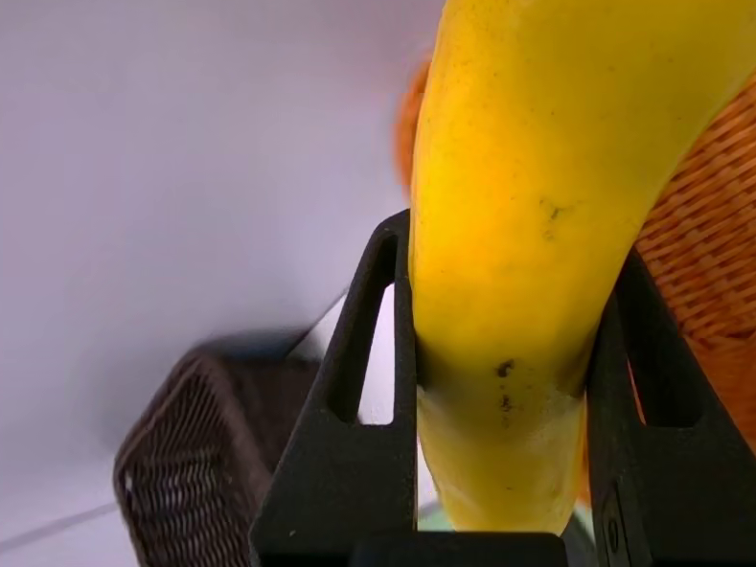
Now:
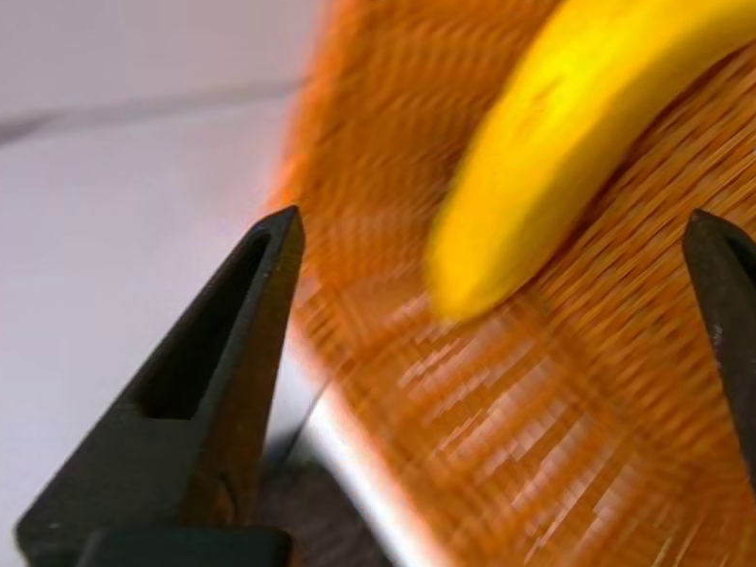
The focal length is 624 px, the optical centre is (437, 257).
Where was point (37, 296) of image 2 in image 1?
[226, 105]
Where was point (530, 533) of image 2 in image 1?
hidden
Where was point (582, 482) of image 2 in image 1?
hidden
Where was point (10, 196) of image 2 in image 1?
[266, 5]
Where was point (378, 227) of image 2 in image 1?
hidden
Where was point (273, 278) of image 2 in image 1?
on the gripper
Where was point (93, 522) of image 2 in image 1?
on the gripper
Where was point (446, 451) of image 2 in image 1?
hidden
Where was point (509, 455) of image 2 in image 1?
hidden
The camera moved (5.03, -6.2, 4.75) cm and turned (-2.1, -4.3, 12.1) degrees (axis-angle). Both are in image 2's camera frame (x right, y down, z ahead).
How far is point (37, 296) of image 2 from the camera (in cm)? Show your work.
Same point in image 1: (226, 105)
Lens distortion: small
Without the rotation = (226, 105) rotated by (2.1, 4.3, -12.1) degrees = (246, 127)
Shift in x = 246 - 37 = 209 px
Pixels from centre = 246 - 437 = -191 px
Depth = (focal length × move right - pixels from centre × move ahead) / shift = (624 × 5.03 - (-191) × 4.75) / 209 = (3138.72 - (-907.25)) / 209 = 4045.97 / 209 = 19.4 cm
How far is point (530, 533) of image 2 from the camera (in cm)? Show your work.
Same point in image 1: hidden, so can't triangulate
Depth ≈ 19.8 cm
